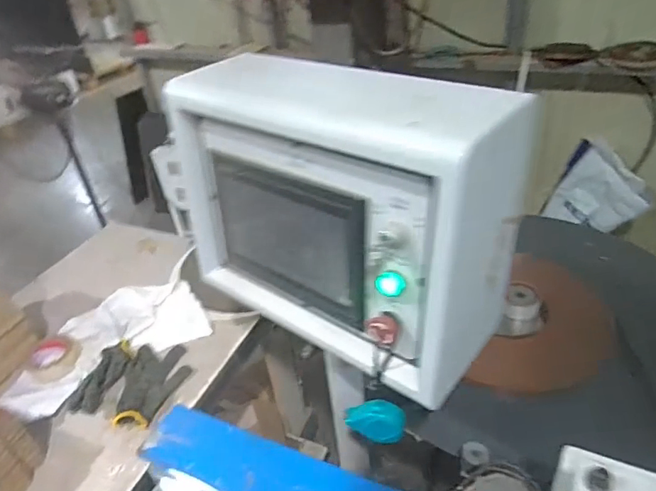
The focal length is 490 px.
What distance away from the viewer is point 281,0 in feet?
7.35

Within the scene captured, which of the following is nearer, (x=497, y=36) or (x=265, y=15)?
(x=497, y=36)

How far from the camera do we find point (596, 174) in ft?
6.22

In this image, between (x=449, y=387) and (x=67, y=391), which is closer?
(x=449, y=387)

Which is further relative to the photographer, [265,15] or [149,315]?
[265,15]

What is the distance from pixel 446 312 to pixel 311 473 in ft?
1.26

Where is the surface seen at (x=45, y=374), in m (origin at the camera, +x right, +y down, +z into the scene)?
(-0.618, 0.282, 1.069)

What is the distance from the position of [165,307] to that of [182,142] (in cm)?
60.4

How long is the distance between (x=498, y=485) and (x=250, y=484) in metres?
0.51

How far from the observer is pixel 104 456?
907 mm

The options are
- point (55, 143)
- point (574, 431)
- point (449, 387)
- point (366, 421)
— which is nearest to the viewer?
point (449, 387)

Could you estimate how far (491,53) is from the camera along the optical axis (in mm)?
2102

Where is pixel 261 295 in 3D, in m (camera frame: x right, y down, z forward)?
(-0.105, 0.079, 0.769)

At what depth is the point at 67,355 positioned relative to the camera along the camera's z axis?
110.9 cm

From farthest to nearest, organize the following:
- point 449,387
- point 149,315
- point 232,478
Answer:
1. point 149,315
2. point 232,478
3. point 449,387

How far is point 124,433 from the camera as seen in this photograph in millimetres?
927

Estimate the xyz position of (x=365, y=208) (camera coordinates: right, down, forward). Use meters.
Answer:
(0.042, -0.041, 0.542)

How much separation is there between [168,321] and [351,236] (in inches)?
29.17

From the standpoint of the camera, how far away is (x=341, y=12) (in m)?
1.84

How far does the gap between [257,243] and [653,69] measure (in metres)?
1.75

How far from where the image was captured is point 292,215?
64.1cm

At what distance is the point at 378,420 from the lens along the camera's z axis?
65.7 cm

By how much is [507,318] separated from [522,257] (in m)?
0.15
